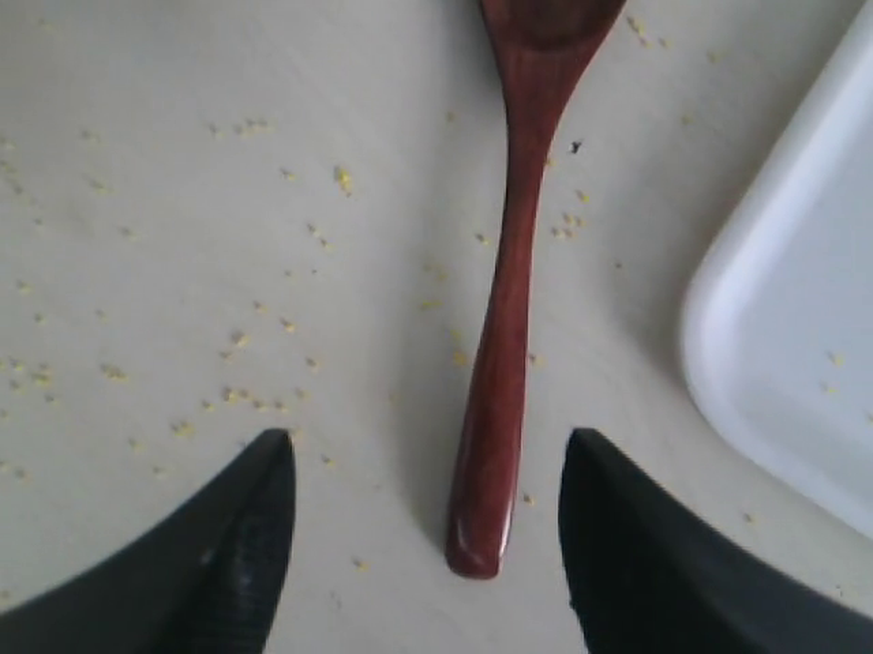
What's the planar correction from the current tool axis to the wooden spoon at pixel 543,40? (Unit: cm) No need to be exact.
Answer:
It's 3 centimetres right and 7 centimetres up in the gripper's frame.
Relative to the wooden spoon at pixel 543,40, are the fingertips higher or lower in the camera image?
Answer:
In the camera image, the fingertips appear lower than the wooden spoon at pixel 543,40.
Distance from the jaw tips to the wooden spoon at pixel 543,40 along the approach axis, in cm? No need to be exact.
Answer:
8 centimetres.
